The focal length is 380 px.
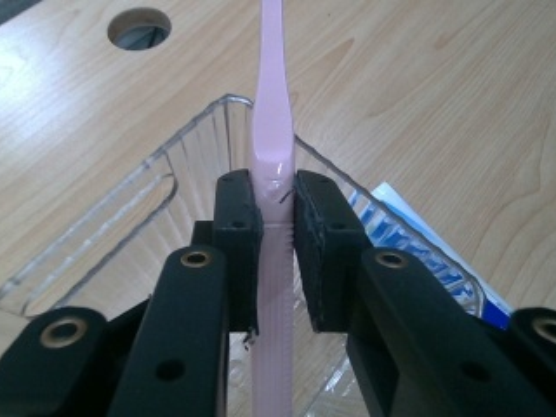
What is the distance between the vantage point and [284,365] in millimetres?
108

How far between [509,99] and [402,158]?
3.92 inches

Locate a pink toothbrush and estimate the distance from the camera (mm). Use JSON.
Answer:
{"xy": [273, 131], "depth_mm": 101}

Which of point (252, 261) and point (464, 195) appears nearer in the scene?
point (252, 261)

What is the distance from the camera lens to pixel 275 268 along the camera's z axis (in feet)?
0.340

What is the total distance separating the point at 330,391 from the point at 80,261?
0.146m

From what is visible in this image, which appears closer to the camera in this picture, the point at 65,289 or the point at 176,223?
the point at 176,223

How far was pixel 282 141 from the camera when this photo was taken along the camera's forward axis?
0.330ft

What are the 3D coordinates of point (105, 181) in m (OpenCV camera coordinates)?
(-0.105, -0.016, 0.221)

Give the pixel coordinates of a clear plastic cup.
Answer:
(167, 174)

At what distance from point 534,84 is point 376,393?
0.297 metres

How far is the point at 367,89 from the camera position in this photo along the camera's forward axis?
270mm

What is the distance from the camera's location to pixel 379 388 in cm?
7.2

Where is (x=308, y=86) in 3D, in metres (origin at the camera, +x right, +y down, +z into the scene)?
(0.021, -0.086, 0.266)

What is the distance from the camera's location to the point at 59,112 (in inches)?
9.42

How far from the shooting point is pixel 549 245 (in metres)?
0.227

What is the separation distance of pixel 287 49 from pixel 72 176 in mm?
176

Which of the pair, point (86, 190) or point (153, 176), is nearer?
point (153, 176)

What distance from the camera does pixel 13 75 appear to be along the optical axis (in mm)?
249
